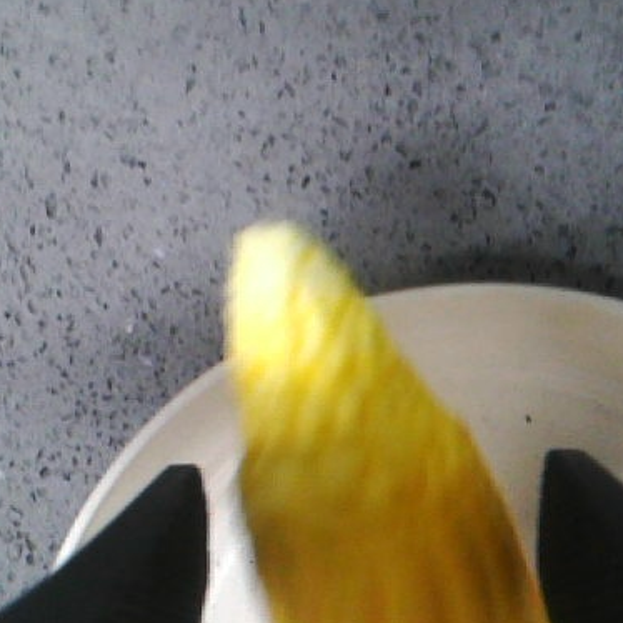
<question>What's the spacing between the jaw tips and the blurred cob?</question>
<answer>0.6 in</answer>
